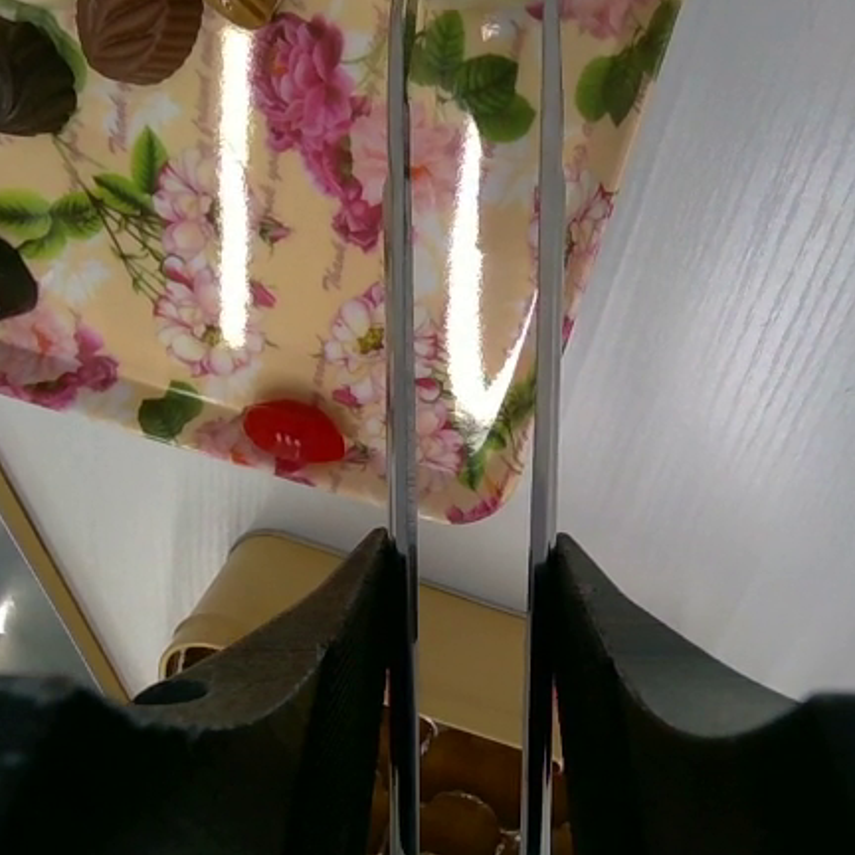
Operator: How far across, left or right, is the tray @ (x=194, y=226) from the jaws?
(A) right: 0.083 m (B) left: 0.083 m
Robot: B
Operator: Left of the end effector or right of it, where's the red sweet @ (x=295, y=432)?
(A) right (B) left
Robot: B
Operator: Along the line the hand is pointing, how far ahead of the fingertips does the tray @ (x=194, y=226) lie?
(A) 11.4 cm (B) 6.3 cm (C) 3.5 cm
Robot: A
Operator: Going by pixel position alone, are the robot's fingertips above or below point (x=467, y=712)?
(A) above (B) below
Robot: A
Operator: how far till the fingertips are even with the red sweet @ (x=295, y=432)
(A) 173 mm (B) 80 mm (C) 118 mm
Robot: B
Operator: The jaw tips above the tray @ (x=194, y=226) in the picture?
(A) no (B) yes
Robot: A
